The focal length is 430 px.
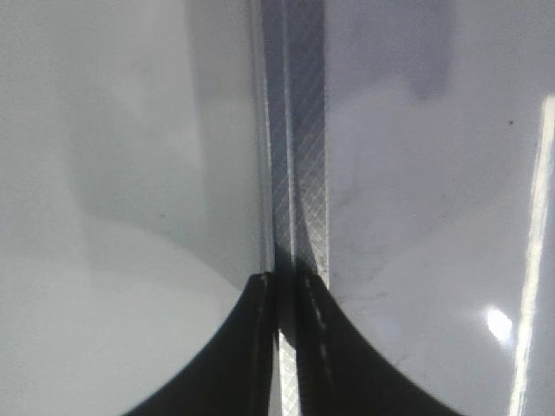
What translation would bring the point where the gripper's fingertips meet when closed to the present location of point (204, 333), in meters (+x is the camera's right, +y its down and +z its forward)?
(-0.023, 0.008, 0.003)

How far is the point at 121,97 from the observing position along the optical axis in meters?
0.100

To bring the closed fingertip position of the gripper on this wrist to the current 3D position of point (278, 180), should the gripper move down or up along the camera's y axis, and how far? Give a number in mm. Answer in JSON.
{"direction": "up", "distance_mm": 35}

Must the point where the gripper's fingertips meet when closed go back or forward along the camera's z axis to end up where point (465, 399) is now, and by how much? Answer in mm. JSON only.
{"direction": "forward", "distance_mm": 24}

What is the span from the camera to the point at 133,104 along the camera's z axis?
10.1 cm

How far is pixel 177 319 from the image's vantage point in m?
0.119

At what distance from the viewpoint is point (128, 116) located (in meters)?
0.102

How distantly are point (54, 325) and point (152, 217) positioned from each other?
3.8 centimetres

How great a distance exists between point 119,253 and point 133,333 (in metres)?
0.024

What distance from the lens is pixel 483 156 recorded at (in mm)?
116

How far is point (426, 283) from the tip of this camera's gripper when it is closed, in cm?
4.2

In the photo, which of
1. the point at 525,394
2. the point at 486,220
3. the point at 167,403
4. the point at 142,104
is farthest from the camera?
the point at 525,394

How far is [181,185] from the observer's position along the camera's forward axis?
109mm

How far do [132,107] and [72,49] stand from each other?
0.056 feet

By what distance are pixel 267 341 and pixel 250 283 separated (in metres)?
0.022

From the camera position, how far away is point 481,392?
5.65 inches

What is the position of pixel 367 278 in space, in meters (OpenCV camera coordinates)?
(0.025, 0.024, 0.121)

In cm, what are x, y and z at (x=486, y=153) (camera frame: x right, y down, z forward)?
(5.6, -1.1, 11.6)

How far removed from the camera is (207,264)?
0.116 metres

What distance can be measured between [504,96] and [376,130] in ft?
0.117

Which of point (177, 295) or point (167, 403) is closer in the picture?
point (167, 403)

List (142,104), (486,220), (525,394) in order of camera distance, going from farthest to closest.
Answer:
(525,394)
(486,220)
(142,104)

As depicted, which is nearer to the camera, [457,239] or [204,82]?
[204,82]

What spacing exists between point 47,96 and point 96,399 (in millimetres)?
83

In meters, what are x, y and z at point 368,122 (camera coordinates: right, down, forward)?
(0.023, -0.018, 0.107)

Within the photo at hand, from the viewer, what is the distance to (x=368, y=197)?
0.371ft

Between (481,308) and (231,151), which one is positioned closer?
(231,151)
